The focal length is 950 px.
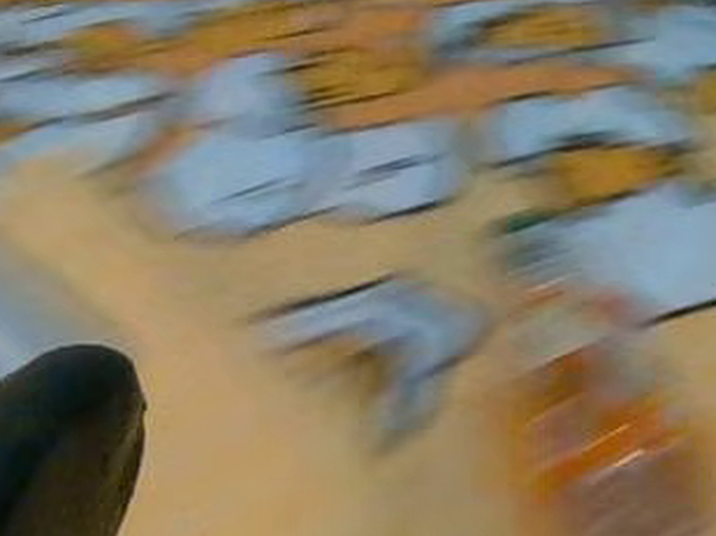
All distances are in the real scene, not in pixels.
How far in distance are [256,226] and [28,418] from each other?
0.416m

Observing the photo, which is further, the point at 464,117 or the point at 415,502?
the point at 464,117

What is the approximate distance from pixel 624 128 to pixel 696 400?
0.254 metres

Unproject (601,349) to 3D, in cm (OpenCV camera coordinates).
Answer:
(10.1, 3.4, 39.3)

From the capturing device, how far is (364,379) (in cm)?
37.1

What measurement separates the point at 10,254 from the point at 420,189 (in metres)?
0.231

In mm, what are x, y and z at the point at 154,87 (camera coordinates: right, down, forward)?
(-148, -129, 696)

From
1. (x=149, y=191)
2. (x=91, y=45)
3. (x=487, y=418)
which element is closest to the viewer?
(x=487, y=418)

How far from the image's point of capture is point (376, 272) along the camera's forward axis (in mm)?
446

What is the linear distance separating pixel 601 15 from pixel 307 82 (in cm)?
28.3

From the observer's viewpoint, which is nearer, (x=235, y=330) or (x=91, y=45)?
(x=235, y=330)

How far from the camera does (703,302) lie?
1.375ft

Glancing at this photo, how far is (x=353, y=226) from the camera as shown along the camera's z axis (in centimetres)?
48.6

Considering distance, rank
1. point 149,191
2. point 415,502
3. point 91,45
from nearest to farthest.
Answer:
point 415,502 < point 149,191 < point 91,45

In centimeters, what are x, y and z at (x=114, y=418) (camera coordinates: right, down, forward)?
(-2.5, 1.5, 9.6)

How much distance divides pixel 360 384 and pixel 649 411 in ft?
0.363

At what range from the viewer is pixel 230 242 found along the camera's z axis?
0.481 meters

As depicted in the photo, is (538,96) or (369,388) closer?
(369,388)

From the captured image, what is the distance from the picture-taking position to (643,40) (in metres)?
0.746

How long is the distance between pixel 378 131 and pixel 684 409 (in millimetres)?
291

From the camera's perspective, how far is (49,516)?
0.076 meters

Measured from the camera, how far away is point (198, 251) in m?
0.476

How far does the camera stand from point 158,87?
69.5 cm
